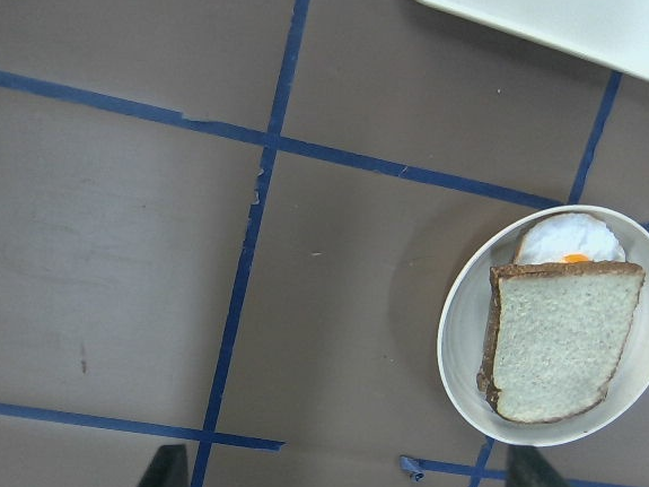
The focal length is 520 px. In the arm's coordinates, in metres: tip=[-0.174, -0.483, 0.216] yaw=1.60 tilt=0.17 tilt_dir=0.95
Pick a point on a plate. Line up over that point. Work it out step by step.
Plate: pixel (463, 321)
Spot straight below the gripper: (277, 279)
Offset right in the picture ≈ 0.145 m
Offset up in the picture ≈ -0.040 m
Picture right, in the arm's axes = (cos(yaw), sin(yaw)) = (cos(1.60), sin(1.60)) = (-0.029, 1.000)
Picture up, in the arm's axes = (-sin(yaw), cos(yaw)) = (-1.000, -0.029)
Move = offset right × picture right + offset up × picture up = 0.145 × (-0.029, 1.000) + (-0.040) × (-1.000, -0.029) = (0.036, 0.146) m
New position = tip + move = (-0.174, -0.483) + (0.036, 0.146) = (-0.138, -0.337) m
Distance to move = √(0.036² + 0.146²) = 0.150 m
Already lined up (within 0.02 m)? 0.150 ≥ 0.02, so no
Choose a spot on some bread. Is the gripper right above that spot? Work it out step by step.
Bread: pixel (561, 318)
Spot straight below the gripper: (277, 279)
Offset right in the picture ≈ 0.204 m
Offset up in the picture ≈ -0.030 m
Picture right, in the arm's axes = (cos(yaw), sin(yaw)) = (cos(1.60), sin(1.60)) = (-0.029, 1.000)
Picture up, in the arm's axes = (-sin(yaw), cos(yaw)) = (-1.000, -0.029)
Move = offset right × picture right + offset up × picture up = 0.204 × (-0.029, 1.000) + (-0.030) × (-1.000, -0.029) = (0.024, 0.205) m
New position = tip + move = (-0.174, -0.483) + (0.024, 0.205) = (-0.150, -0.278) m
Distance to move = √(0.024² + 0.205²) = 0.206 m
Lined up (within 0.02 m)? 0.206 ≥ 0.02, so no
